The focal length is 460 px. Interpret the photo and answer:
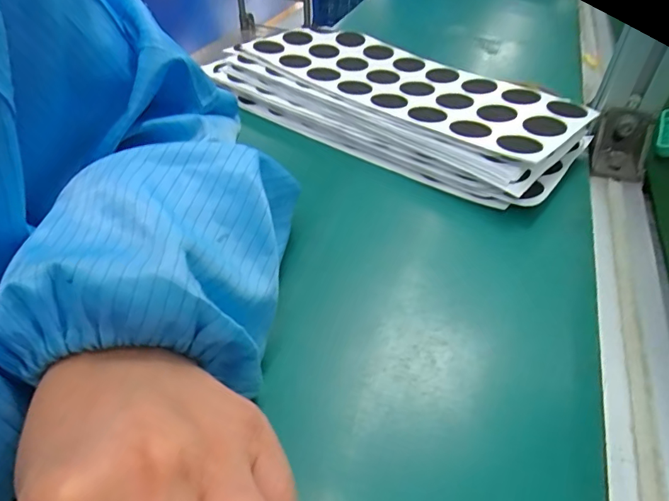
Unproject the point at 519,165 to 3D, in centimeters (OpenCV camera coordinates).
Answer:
(12.3, -5.7, 30.3)

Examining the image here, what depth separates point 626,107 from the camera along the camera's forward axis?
355 millimetres

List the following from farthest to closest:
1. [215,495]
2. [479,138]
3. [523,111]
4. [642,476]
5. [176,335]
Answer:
[523,111] > [479,138] > [642,476] > [176,335] > [215,495]

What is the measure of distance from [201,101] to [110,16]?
0.060 metres

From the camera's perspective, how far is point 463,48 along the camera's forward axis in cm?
62.2

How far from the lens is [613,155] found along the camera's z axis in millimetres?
355

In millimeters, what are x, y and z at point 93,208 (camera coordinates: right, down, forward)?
(-99, -17, 187)

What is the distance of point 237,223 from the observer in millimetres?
209

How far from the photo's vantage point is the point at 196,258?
174 mm

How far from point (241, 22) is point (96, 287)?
7.719ft

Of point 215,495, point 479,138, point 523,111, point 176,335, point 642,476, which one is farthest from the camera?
point 523,111

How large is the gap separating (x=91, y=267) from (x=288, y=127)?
269 mm

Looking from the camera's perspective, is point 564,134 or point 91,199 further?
point 564,134

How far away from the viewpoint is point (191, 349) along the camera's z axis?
173 millimetres

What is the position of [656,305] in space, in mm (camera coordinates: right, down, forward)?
(188, 32, 266)

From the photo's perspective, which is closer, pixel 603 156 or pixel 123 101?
pixel 123 101

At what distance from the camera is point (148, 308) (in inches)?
6.04

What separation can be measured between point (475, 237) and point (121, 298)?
24.7cm

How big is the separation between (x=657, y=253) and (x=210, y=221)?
0.286m

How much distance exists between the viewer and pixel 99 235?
0.579 ft

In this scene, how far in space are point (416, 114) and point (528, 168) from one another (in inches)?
3.78

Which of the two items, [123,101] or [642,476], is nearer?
[642,476]

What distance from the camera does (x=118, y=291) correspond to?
0.151 meters
